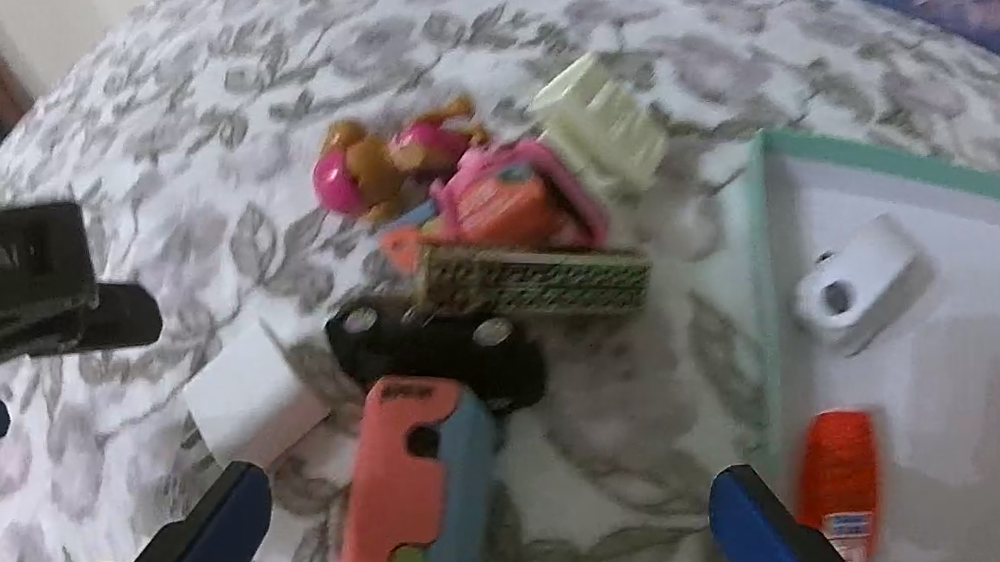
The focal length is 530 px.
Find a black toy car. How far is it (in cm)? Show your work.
Position in the image: (442, 350)
Edge pixels: (325, 333), (548, 373)
Size in pixels = sqrt((548 - 325)^2 + (373 - 333)^2) = 227 px
True size ≈ 7.3 cm
Distance = focal length * true size / size in pixels = 530 * 7.3 / 227 = 17.0 cm
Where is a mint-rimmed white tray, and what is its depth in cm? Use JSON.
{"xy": [768, 307], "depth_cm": 16.1}
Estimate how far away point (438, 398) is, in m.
0.160
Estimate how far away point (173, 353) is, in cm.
21.0
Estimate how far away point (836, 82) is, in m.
0.232
